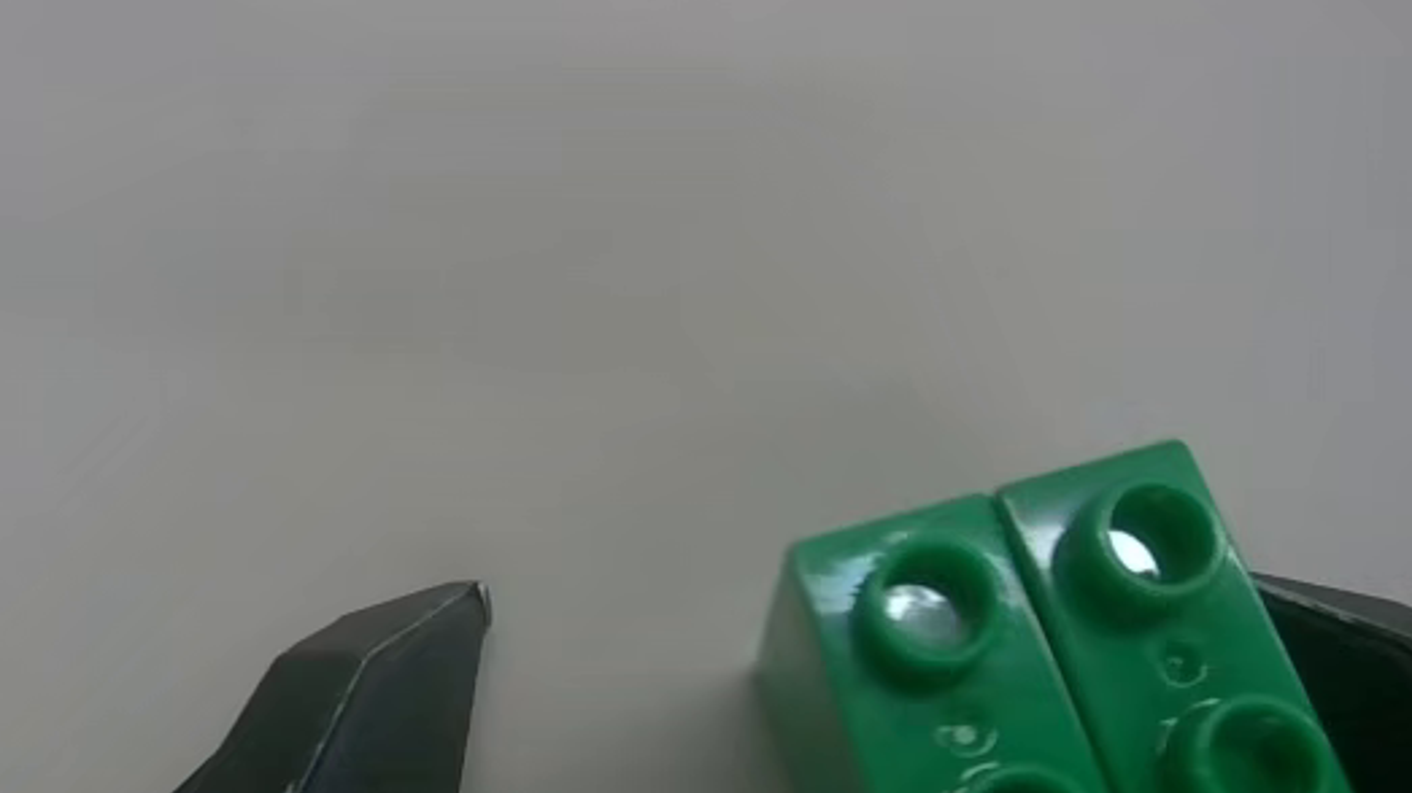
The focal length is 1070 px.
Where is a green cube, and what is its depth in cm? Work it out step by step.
Position in the image: (1224, 772)
Edges: (1079, 716), (1276, 634)
Size in pixels = √((1276 - 1079)² + (716 - 634)²) = 213 px
Real size ≈ 1.6 cm
Depth = focal length · real size / size in pixels = 1070 · 1.6 / 213 = 8.0 cm
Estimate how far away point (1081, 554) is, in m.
0.08
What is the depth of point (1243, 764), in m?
0.07
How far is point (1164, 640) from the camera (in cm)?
7.7
